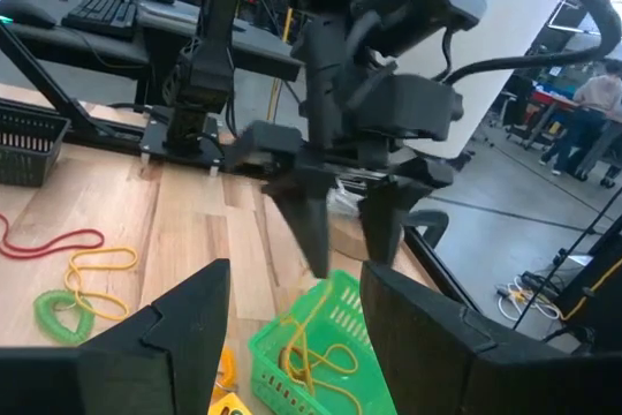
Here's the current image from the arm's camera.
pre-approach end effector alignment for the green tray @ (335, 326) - 6 centimetres to the right, then 19 centimetres down
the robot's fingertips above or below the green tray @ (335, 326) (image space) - above
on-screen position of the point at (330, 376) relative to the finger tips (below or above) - below
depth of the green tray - 39 centimetres
